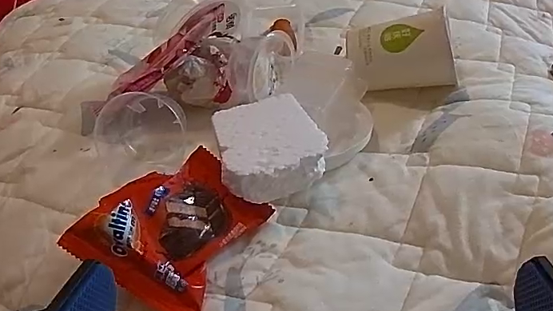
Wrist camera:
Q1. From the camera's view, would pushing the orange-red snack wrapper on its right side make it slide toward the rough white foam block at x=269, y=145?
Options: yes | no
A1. no

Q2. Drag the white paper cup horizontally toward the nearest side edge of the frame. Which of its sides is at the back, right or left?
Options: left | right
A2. left

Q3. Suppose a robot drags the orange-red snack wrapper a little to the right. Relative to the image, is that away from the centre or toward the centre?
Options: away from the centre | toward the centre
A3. toward the centre

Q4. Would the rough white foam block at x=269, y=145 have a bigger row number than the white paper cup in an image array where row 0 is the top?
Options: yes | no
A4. yes

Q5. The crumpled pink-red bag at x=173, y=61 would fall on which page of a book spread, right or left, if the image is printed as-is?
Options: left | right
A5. left

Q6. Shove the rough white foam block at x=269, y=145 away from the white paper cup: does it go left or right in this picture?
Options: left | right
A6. left

